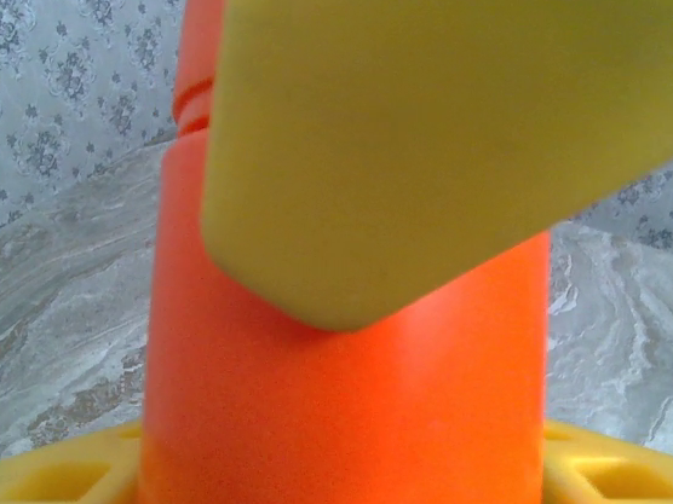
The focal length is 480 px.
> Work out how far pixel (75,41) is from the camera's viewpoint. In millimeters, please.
488 millimeters.
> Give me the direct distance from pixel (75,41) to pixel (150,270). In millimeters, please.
261 millimeters.
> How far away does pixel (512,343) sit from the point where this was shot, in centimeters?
5.3 centimeters.
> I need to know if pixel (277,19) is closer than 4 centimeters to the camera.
Yes.
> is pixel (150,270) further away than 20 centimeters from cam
Yes.
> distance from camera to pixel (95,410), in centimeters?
32.2 centimeters.
